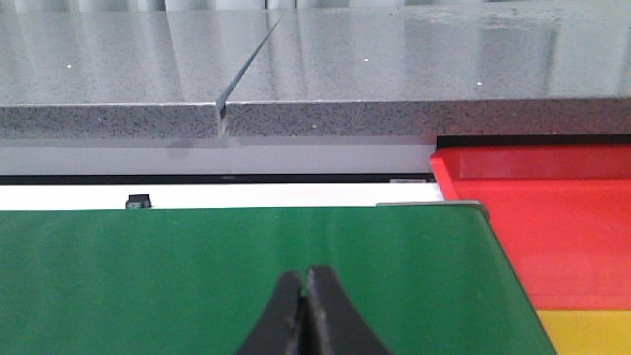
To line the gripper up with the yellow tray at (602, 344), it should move 184 millimetres right and 150 millimetres down.
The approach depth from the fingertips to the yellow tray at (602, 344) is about 177 millimetres.
